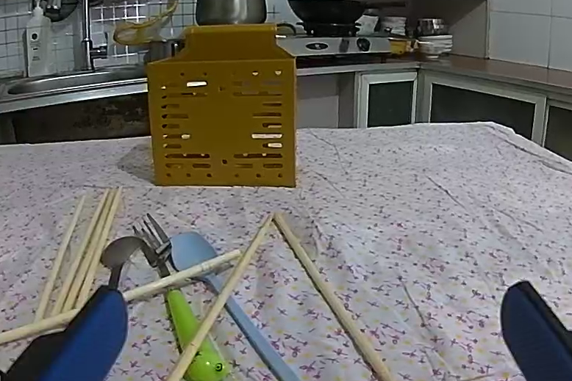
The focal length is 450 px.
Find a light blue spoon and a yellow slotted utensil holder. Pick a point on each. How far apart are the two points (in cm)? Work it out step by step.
Light blue spoon: at (237, 303), depth ≈ 27.2 cm
Yellow slotted utensil holder: at (223, 112), depth ≈ 44.5 cm
Gap across the image ≈ 14.1 cm
Depth gap = 44.5 − 27.2 = 17.3 cm
Straight-line distance = √(gap across the image² + depth gap²) = √(14.1² + 17.3²) = 22.3 cm
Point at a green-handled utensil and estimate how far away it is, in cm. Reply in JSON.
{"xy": [187, 329], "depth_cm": 23.3}
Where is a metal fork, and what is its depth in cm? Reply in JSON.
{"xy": [152, 241], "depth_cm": 34.1}
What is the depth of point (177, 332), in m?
0.24
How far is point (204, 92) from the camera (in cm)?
43.9
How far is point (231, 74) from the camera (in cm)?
43.5
